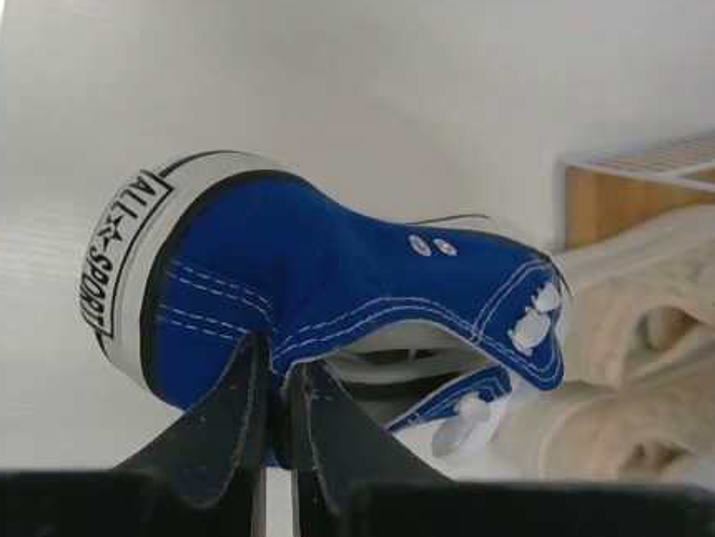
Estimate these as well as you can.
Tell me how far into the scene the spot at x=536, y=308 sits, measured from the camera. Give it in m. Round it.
0.19 m
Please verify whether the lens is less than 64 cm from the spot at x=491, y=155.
Yep
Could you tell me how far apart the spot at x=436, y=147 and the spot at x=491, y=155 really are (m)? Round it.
0.04 m
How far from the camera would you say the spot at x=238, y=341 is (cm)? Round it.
14 cm
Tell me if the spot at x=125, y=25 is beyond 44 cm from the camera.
Nope
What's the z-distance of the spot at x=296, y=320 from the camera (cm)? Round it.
14 cm
